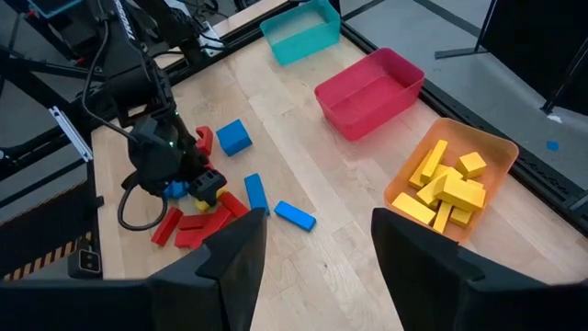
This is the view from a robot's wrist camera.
### i need the depth for the spot at x=544, y=304
No need to be exact.
Around 4 cm.

### Where along the depth axis is the spot at x=105, y=28, counting from the camera? No need to be exact.
Around 42 cm.

### Is the spot at x=121, y=261 in front of the spot at x=493, y=292, as seen from the camera?
Nope.

### depth of the spot at x=317, y=23
No need to be exact.
Around 81 cm.

### Find the distance between the spot at x=363, y=213 and the camera. No need to be exact.
Around 51 cm.

### i need the depth for the spot at x=304, y=79
No need to be exact.
Around 72 cm.

### How far apart are the spot at x=544, y=304 and the spot at x=493, y=292 in real space, point to point? No need to be exact.
Around 1 cm.

